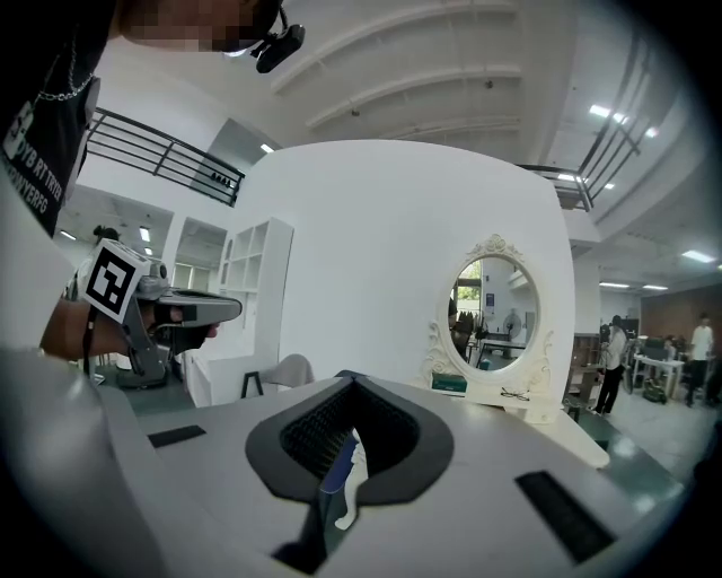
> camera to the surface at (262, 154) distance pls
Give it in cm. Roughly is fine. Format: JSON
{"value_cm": 282}
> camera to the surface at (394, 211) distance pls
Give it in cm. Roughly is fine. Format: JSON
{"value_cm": 101}
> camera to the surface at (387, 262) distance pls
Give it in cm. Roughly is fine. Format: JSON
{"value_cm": 100}
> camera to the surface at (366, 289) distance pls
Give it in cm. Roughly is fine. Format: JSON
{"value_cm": 105}
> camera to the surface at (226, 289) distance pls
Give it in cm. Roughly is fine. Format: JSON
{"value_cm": 154}
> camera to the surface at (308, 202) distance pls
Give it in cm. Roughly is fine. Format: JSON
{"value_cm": 142}
